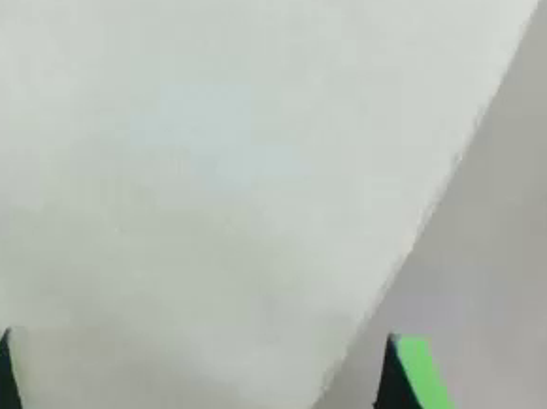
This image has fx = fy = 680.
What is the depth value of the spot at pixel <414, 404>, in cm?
About 11.9 cm
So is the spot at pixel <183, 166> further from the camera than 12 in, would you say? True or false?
False
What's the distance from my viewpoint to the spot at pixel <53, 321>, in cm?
About 14.5 cm
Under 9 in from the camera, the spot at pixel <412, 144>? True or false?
True
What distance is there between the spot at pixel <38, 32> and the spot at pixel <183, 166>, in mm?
About 48 mm
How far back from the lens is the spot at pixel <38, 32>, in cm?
About 15.2 cm
